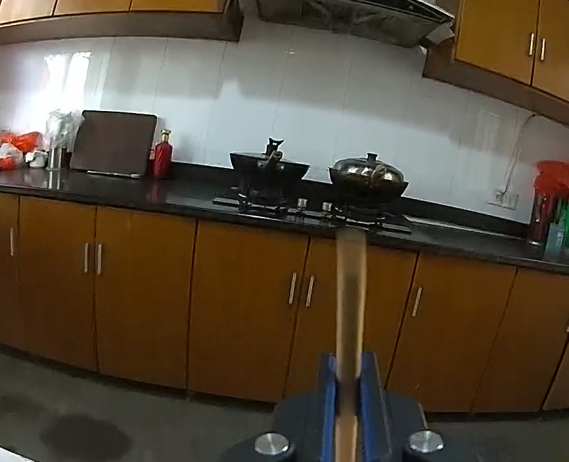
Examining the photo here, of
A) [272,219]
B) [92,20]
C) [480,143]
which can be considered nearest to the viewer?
[272,219]

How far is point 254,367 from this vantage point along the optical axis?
4.458 feet

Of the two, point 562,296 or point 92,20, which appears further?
point 92,20

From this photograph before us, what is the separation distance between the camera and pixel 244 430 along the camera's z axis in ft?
4.216

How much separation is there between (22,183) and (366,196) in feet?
4.392

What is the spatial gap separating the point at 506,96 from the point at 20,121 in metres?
2.435

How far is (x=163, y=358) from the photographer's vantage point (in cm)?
135.8

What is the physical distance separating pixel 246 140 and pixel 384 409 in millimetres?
1748

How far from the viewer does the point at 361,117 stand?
68.48 inches

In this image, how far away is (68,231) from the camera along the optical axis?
127.9 cm

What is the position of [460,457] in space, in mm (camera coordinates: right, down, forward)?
(33, 44, 64)

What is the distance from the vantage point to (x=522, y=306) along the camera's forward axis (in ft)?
4.272

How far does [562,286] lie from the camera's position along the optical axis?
1284 mm

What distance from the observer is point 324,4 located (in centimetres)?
136.4

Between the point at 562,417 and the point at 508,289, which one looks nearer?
the point at 508,289

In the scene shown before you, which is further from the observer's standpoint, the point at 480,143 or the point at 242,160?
the point at 480,143

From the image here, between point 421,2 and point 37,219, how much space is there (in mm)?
1567

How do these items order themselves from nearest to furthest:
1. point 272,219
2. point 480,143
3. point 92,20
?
point 272,219
point 92,20
point 480,143

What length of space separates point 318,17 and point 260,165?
716 millimetres

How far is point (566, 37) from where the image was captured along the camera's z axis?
1.296m

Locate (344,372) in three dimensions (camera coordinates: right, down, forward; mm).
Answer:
(15, 37, 100)

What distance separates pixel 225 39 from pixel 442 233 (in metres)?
1.259

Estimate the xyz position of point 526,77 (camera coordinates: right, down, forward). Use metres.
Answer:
(0.949, -0.655, 1.341)
